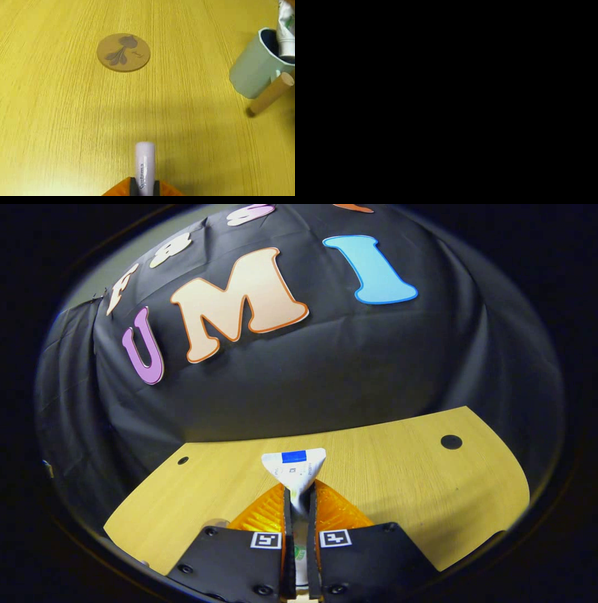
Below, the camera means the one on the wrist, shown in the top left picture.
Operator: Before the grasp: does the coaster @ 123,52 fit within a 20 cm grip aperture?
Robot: Yep.
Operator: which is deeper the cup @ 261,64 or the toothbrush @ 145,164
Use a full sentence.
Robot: Between the cup @ 261,64 and the toothbrush @ 145,164, the object deeper in the scene is the cup.
